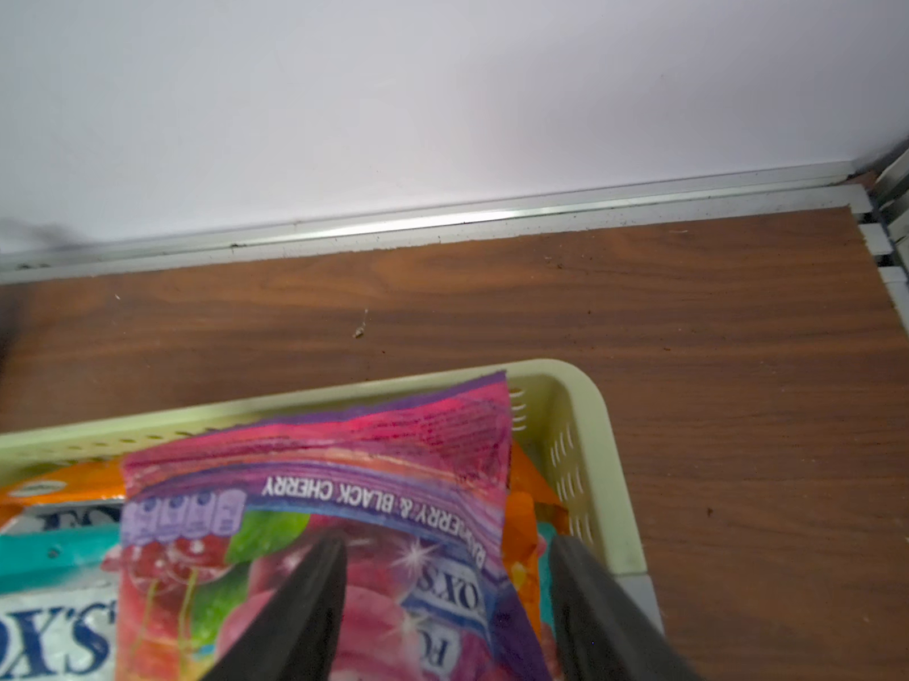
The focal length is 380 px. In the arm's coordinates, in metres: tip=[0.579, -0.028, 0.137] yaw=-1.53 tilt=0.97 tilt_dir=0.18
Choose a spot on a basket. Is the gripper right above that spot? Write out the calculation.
Basket: pixel (559, 412)
Where the gripper would land: (440, 561)
Error right in the picture ≈ 0.041 m
Error up in the picture ≈ 0.046 m
Picture right, in the arm's axes = (cos(yaw), sin(yaw)) = (cos(-1.53), sin(-1.53)) = (0.041, -0.999)
Picture up, in the arm's axes = (-sin(yaw), cos(yaw)) = (0.999, 0.041)
Move = error right × picture right + error up × picture up = 0.041 × (0.041, -0.999) + 0.046 × (0.999, 0.041) = (0.048, -0.039) m
Goal = tip + move = (0.579, -0.028) + (0.048, -0.039) = (0.627, -0.067) m
Distance to move = √(0.048² + (-0.039)²) = 0.062 m
Lined up (within 0.02 m)? 0.062 ≥ 0.02, so no
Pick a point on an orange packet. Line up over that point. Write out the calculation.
Orange packet: pixel (71, 497)
Where the gripper would land: (440, 561)
Error right in the picture ≈ -0.171 m
Error up in the picture ≈ 0.022 m
Picture right, in the arm's axes = (cos(yaw), sin(yaw)) = (cos(-1.53), sin(-1.53)) = (0.041, -0.999)
Picture up, in the arm's axes = (-sin(yaw), cos(yaw)) = (0.999, 0.041)
Move = error right × picture right + error up × picture up = -0.171 × (0.041, -0.999) + 0.022 × (0.999, 0.041) = (0.015, 0.172) m
Goal = tip + move = (0.579, -0.028) + (0.015, 0.172) = (0.594, 0.144) m
Distance to move = √(0.015² + 0.172²) = 0.173 m
Lined up already (within 0.02 m)? 0.173 ≥ 0.02, so no
